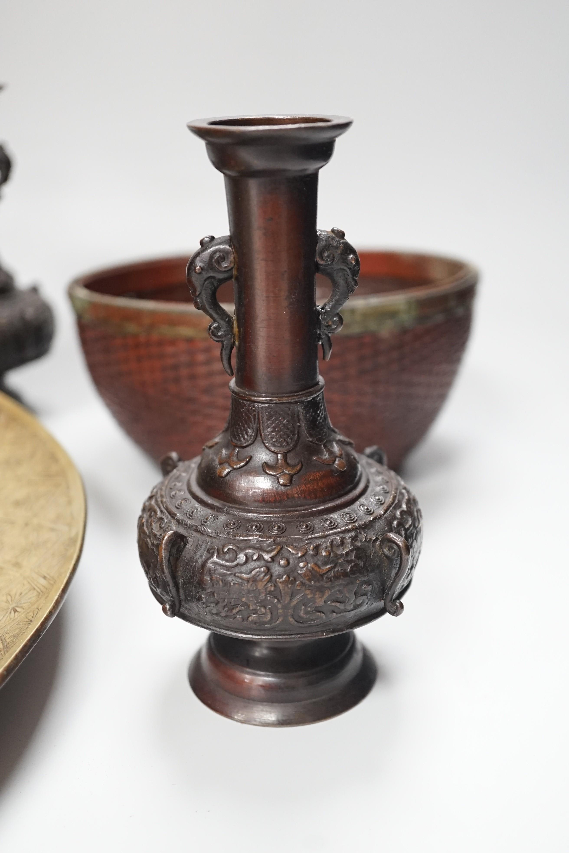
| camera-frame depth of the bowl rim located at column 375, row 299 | 63.2 centimeters |
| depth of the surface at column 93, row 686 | 54.9 centimeters |
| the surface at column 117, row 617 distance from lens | 59.1 centimeters |
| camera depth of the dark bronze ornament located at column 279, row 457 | 50.2 centimeters |
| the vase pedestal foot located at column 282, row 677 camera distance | 52.7 centimeters |
